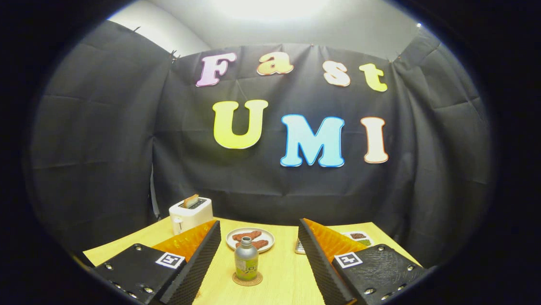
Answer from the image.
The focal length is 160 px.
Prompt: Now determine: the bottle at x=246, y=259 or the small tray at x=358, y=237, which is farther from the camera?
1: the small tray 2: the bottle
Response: 1

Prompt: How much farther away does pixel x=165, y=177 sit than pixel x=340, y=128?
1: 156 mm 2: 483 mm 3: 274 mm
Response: 1

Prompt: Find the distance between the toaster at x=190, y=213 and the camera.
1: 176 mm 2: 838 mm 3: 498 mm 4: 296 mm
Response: 3

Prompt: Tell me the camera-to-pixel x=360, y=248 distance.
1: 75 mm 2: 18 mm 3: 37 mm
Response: 1

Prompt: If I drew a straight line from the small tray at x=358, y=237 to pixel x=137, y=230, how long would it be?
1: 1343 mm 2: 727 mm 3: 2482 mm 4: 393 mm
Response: 1

